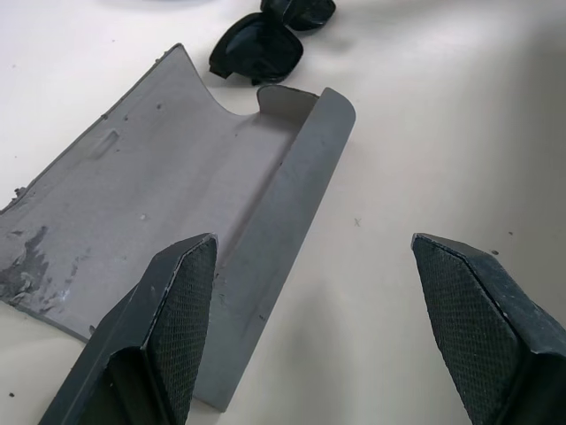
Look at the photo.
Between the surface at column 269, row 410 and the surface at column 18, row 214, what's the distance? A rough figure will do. 5 in
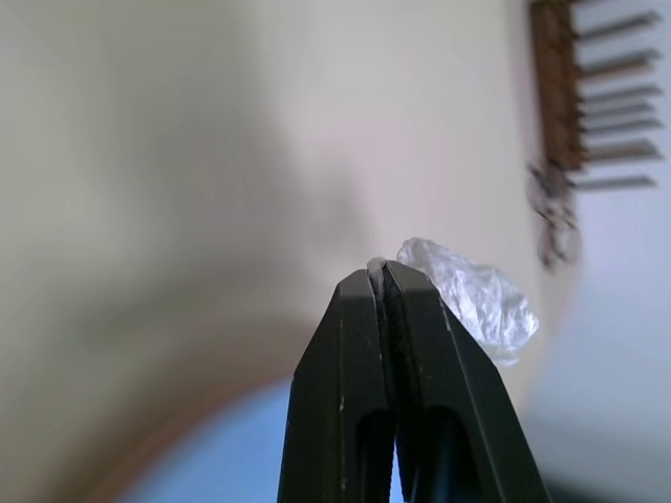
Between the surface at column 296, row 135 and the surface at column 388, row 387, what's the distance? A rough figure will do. 6 in
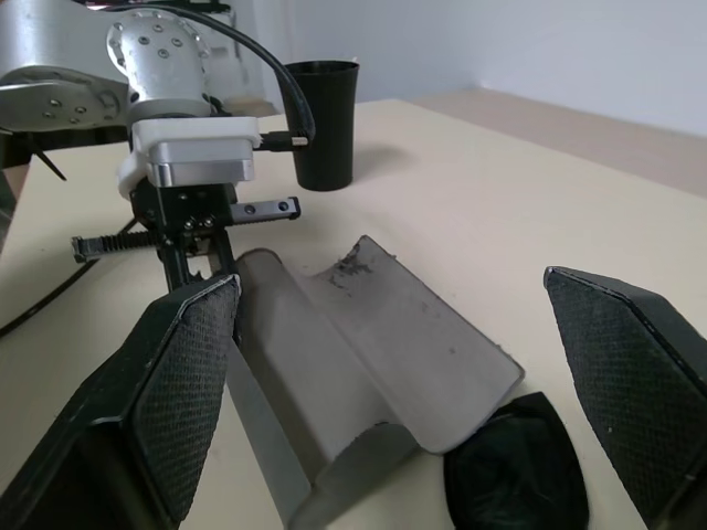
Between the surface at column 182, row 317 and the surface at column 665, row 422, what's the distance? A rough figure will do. 3 in
